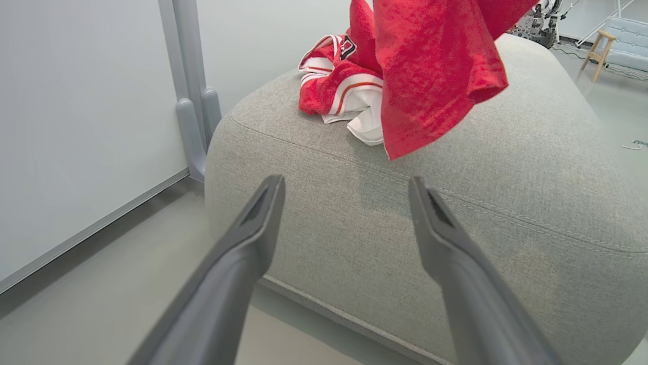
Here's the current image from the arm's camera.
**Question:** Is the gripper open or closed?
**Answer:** It is open.

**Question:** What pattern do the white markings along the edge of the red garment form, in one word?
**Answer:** Stripes

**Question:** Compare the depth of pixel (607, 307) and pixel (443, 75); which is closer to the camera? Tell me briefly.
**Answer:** Pixel (443, 75).

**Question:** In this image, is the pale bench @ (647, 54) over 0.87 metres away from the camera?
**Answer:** yep

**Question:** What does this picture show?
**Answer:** A gripper's two dark fingers reach toward a grey upholstered seat with a red and white garment draped over it, beside a pale panel.

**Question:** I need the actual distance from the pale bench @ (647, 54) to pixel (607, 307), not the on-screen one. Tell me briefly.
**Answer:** Around 2.442 metres, point to point.

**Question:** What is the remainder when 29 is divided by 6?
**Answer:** Five

